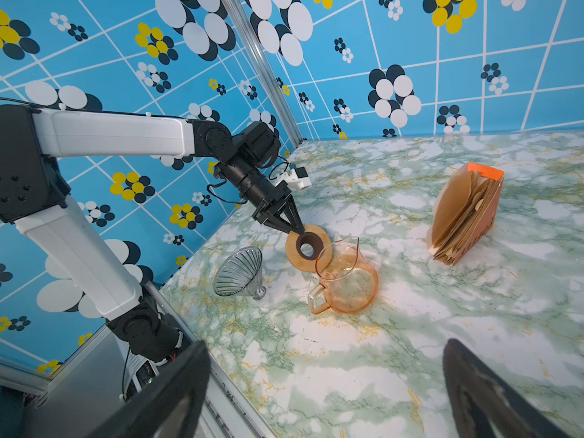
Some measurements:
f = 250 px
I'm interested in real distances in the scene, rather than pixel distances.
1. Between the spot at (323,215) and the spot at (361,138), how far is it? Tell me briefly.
Roughly 38.5 cm in a straight line.
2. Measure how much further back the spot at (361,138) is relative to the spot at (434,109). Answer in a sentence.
That's about 22.9 cm.
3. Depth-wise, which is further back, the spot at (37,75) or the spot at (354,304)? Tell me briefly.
The spot at (37,75), I'd say.
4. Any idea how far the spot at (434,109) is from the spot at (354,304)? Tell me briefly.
Roughly 54.8 cm in a straight line.
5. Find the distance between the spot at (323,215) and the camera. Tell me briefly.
Roughly 62.9 cm.
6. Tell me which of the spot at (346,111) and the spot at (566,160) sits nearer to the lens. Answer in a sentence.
The spot at (566,160) sits closer.
